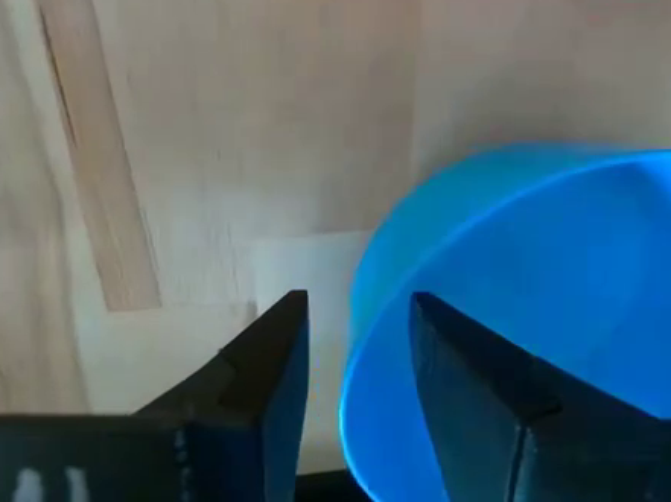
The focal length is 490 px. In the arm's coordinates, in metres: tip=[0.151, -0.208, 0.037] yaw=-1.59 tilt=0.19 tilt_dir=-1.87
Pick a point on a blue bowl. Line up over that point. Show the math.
Blue bowl: at (578, 318)
Where the gripper would land: (367, 314)
Error right in the picture ≈ 0.084 m
Error up in the picture ≈ -0.032 m
Picture right, in the arm's axes = (cos(yaw), sin(yaw)) = (cos(-1.59), sin(-1.59)) = (-0.019, -1.000)
Picture up, in the arm's axes = (-sin(yaw), cos(yaw)) = (1.000, -0.019)
Move = error right × picture right + error up × picture up = 0.084 × (-0.019, -1.000) + (-0.032) × (1.000, -0.019) = (-0.034, -0.083) m
Goal = tip + move = (0.151, -0.208) + (-0.034, -0.083) = (0.117, -0.291) m
Distance to move = √((-0.034)² + (-0.083)²) = 0.090 m
Lined up already (within 0.02 m)? 0.090 ≥ 0.02, so no
